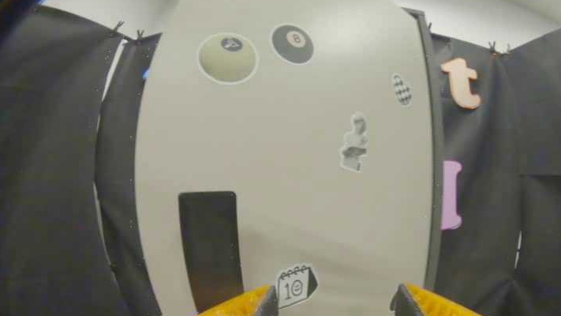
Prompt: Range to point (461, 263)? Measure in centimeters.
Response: It's roughly 83 centimeters from the lens.

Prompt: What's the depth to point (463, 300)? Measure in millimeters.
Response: 797 millimeters from the camera.

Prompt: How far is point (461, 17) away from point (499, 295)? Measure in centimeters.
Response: approx 175 centimeters

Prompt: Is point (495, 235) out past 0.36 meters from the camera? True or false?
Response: True.

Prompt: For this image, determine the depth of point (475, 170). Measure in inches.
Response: 34 inches or so.

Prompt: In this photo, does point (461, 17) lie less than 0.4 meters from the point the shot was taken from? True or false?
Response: False.

